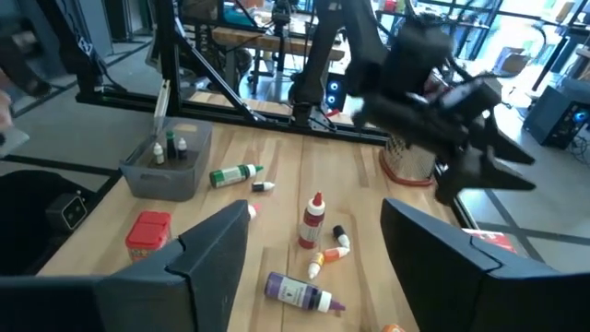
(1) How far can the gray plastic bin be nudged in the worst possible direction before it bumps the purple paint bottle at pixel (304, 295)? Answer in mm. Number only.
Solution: 228
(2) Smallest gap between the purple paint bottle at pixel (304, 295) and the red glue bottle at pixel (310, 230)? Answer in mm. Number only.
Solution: 91
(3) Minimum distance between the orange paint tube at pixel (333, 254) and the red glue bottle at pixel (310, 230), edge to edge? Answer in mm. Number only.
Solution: 20
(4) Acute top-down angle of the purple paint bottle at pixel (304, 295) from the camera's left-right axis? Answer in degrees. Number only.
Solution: 15
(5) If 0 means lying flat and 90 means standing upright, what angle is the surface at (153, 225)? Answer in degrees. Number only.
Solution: 2
